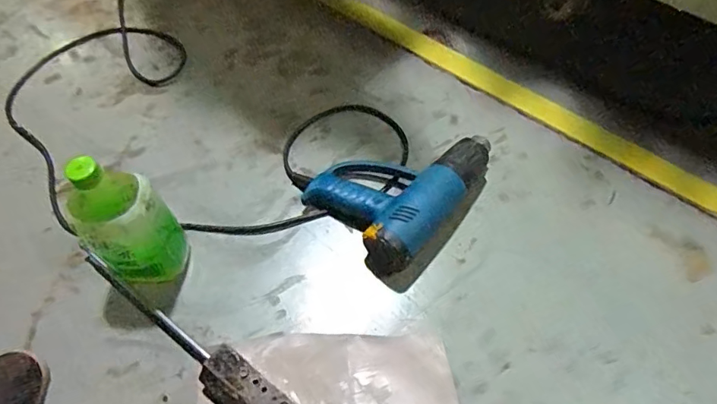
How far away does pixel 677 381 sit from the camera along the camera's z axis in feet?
1.915

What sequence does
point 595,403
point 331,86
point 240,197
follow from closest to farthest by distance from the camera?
point 595,403 → point 240,197 → point 331,86

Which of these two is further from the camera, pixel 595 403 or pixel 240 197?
pixel 240 197

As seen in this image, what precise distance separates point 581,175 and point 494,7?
0.341 meters

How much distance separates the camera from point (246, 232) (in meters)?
0.693

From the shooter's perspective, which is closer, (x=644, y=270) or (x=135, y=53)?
(x=644, y=270)

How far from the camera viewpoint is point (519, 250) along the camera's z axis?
675mm

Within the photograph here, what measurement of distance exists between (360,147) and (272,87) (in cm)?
20.3

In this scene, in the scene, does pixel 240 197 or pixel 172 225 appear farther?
pixel 240 197

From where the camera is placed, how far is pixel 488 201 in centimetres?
71.1

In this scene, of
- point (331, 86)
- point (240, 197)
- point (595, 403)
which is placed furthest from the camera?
point (331, 86)

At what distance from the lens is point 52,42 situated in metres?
0.885

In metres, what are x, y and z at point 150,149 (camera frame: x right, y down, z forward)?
(-0.320, -0.081, 0.764)

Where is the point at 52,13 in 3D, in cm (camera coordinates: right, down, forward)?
(-56.7, -34.9, 91.6)

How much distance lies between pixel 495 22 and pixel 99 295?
76.9 cm

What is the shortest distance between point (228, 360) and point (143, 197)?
0.207 m

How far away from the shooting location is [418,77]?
2.730 ft

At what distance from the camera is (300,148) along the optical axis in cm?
76.3

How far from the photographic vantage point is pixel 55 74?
0.841 metres

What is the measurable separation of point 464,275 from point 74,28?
31.70 inches

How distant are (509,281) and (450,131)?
0.821 feet

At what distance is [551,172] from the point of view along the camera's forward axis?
0.740m

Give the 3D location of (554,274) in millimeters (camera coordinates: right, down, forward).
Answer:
(259, 96, 657)
